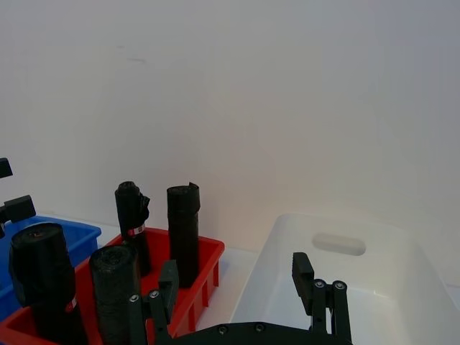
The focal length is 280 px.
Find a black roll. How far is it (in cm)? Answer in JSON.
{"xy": [182, 197], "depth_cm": 39.9}
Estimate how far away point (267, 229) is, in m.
0.53
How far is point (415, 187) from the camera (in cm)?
42.9
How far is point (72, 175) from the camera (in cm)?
62.6
